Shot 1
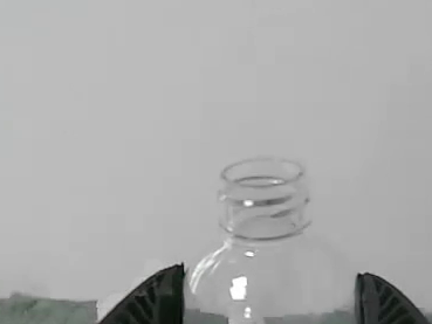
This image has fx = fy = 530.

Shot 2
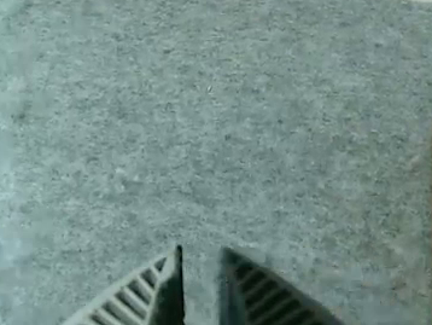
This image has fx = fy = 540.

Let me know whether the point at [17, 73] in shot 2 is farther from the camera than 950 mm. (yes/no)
No
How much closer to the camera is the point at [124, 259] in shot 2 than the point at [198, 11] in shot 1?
169 mm
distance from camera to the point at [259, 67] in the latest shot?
Around 412 mm
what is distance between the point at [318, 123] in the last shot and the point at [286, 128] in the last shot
Around 24 mm
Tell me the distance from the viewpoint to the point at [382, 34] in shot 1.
Around 434 mm
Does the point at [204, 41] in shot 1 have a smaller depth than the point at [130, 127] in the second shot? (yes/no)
No
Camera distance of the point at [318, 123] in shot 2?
Around 376 mm
